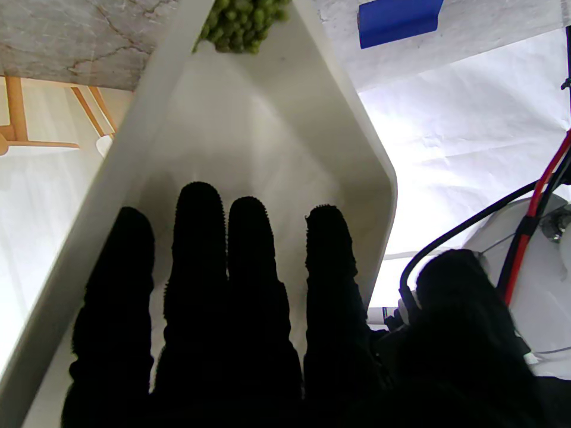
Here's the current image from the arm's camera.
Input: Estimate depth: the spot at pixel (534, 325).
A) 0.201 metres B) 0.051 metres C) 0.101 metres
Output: A
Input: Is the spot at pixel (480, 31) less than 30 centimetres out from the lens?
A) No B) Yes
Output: A
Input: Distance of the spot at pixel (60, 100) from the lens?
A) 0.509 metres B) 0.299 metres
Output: A
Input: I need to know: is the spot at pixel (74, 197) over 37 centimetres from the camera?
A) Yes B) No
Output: A
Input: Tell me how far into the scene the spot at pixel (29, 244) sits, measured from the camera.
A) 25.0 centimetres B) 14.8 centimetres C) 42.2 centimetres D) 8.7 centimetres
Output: C
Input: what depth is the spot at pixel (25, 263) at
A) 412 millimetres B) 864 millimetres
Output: A
